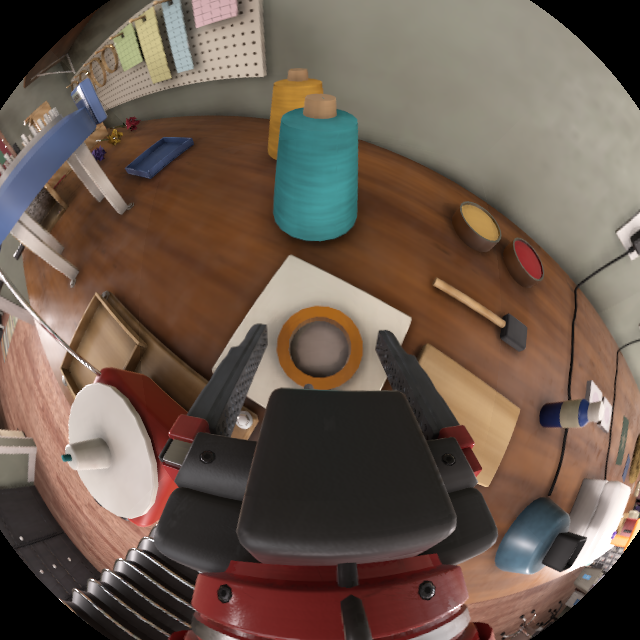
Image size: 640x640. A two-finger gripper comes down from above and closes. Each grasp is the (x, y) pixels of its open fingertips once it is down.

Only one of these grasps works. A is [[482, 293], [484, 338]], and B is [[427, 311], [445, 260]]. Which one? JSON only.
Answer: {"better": "A", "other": "off_balance"}

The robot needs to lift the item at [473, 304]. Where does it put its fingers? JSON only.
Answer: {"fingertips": [[479, 324], [483, 303]]}

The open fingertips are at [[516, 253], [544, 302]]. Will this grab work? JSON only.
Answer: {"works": false, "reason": "finger_hits_object"}

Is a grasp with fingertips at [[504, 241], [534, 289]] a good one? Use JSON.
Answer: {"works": true}

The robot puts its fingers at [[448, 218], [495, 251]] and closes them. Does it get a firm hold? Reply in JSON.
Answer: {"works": true}

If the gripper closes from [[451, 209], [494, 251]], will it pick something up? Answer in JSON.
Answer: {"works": true}

